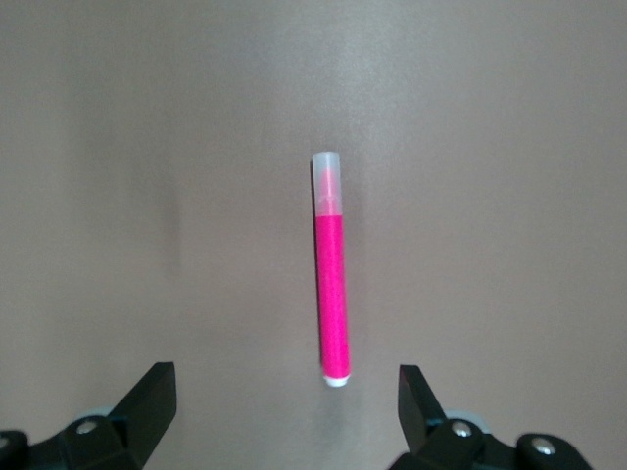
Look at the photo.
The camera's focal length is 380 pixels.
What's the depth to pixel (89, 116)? That's 20.8 cm.
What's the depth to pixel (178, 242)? That's 21.4 cm.
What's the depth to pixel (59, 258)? That's 21.0 cm.
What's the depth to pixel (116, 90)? That's 20.9 cm.
